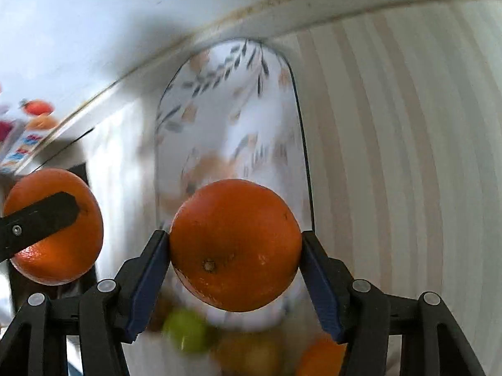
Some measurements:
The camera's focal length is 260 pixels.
Question: Before I pick it up, is the orange at [235, 236] wider than 1 in?
(A) No (B) Yes
Answer: (B) Yes

Question: From this vantage point, how far off is the orange at [235, 236]? (Unit: inches) No need to be exact.
Answer: 4 in

